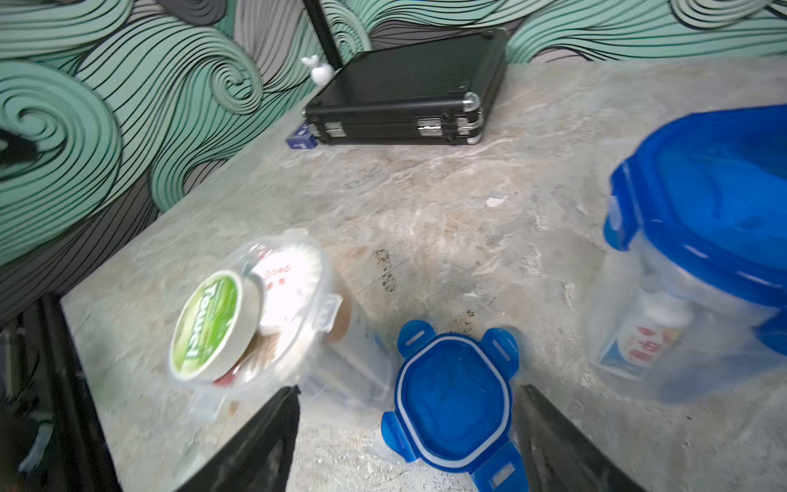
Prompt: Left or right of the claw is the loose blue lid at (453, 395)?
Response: Right.

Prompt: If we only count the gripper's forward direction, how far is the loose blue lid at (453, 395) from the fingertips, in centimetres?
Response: About 7.9cm.

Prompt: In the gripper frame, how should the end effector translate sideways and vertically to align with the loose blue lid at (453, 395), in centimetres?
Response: Right: 3.9cm, down: 10.5cm.

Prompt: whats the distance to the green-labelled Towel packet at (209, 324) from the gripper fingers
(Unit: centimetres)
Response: About 9.3cm.

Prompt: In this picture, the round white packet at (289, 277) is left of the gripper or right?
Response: Left.

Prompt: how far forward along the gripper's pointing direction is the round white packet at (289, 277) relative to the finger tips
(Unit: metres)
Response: About 0.050m.

